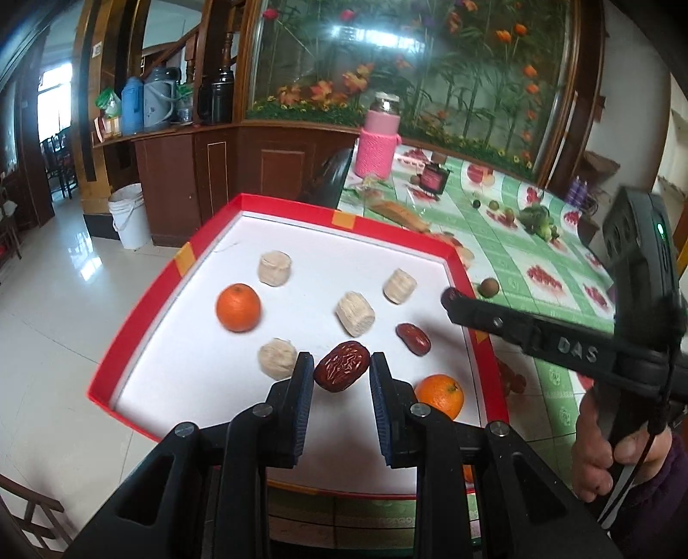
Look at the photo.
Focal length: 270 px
Prompt: Seen from the camera, which is farther off, the wrinkled red date at [347, 361] or the orange fruit at [237, 307]?
Response: The orange fruit

Prompt: Find the true width of the wrinkled red date at [347, 361].
Response: ~17 mm

Prompt: Tell me the distance between the camera and the red-rimmed tray at [173, 365].
Response: ~146 mm

